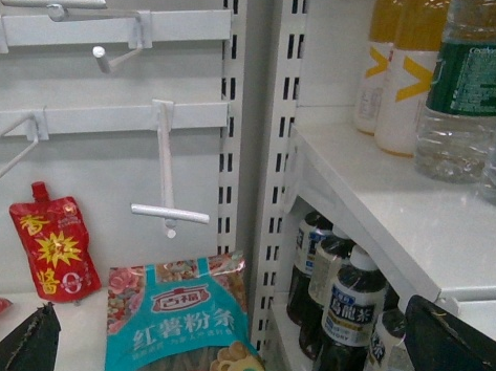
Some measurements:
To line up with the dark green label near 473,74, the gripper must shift right.
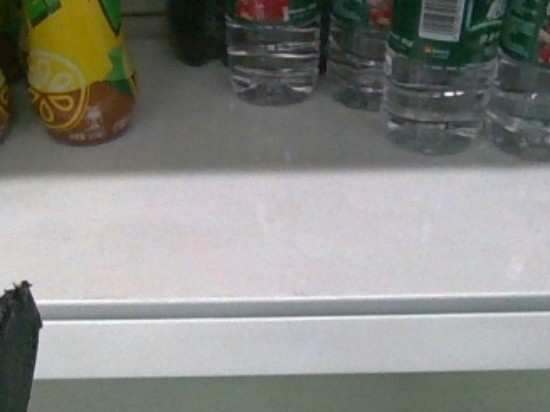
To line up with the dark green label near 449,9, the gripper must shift right.
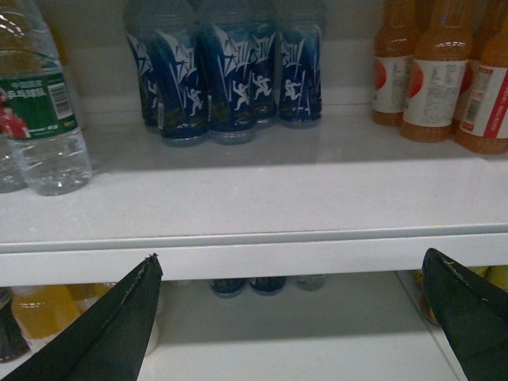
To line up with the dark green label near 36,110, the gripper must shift left.
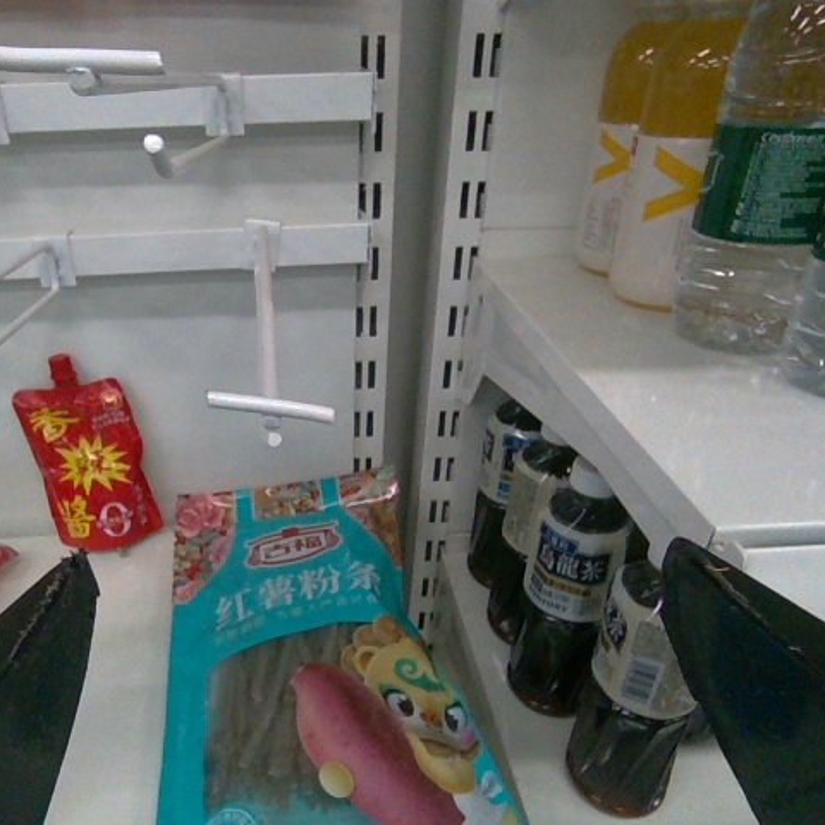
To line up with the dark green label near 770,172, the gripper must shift right.
